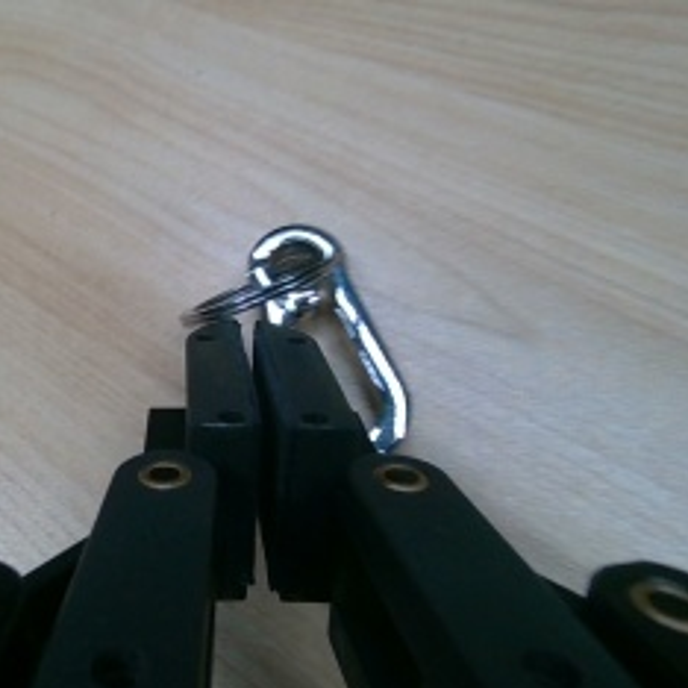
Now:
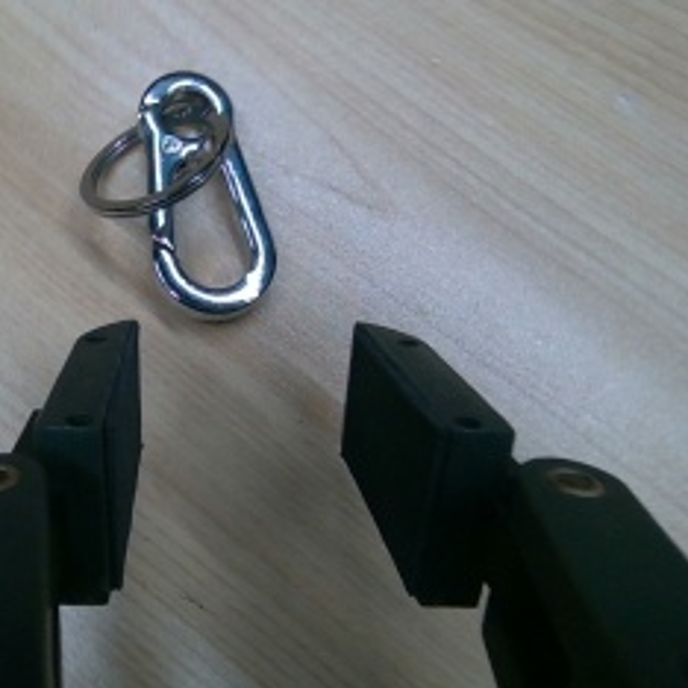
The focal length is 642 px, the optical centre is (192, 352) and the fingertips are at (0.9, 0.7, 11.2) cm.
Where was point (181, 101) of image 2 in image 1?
[291, 254]
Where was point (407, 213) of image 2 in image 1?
[553, 337]
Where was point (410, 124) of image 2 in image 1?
[536, 247]
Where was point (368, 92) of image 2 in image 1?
[483, 222]
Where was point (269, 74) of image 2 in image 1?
[374, 219]
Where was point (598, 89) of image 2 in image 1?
out of view
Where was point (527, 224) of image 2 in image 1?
out of view
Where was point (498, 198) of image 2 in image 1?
[660, 310]
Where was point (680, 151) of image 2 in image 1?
out of view
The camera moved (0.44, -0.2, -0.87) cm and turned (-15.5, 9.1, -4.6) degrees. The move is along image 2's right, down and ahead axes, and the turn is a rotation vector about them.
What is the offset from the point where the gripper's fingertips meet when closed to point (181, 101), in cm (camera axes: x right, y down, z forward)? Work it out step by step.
Same point in image 1: (291, 254)
Lens distortion: small
Without the rotation = (291, 254) rotated by (15.5, -9.1, 4.6) degrees = (207, 71)
Disparity in y = 71 - 101 = -30 px
Pixels from centre = 71 - 352 = -281 px
Depth = (focal length × move down - pixels from centre × move ahead) / disparity = (642 × (-0.2) - (-281) × (-0.87)) / (-30) = (-128.4 - 244.47) / (-30) = -372.87 / (-30) = 12.4 cm
Right of the camera = (x - centre x) × depth / focal length = (181 - 192) × 12.4 / 642 = -0.2 cm
Down from the camera = (y - centre y) × depth / focal length = (101 - 352) × 12.4 / 642 = -4.8 cm
From the fingertips = (right, down, depth) - fingertips = (-0.2, -4.8, 12.4) - (0.9, 0.7, 11.2) = (-1.1, -5.5, 1.2) cm
Between the fingers? no
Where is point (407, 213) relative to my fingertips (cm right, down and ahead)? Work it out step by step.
Same point in image 1: (553, 337)
Lens distortion: small
Without the rotation = (553, 337) rotated by (15.5, -9.1, 4.6) degrees = (446, 190)
Disparity in x = 446 - 407 = 39 px
Pixels from centre = 446 - 192 = 254 px
Depth = (focal length × move right - pixels from centre × move ahead) / disparity = (642 × 0.44 - 254 × (-0.87)) / 39 = (282.48 - (-220.98)) / 39 = 503.46 / 39 = 12.9 cm
Right of the camera = (x - centre x) × depth / focal length = (407 - 192) × 12.9 / 642 = 4.3 cm
Down from the camera = (y - centre y) × depth / focal length = (213 - 352) × 12.9 / 642 = -2.8 cm
From the fingertips = (right, down, depth) - fingertips = (4.3, -2.8, 12.9) - (0.9, 0.7, 11.2) = (3.4, -3.5, 1.7) cm
Between the fingers? no
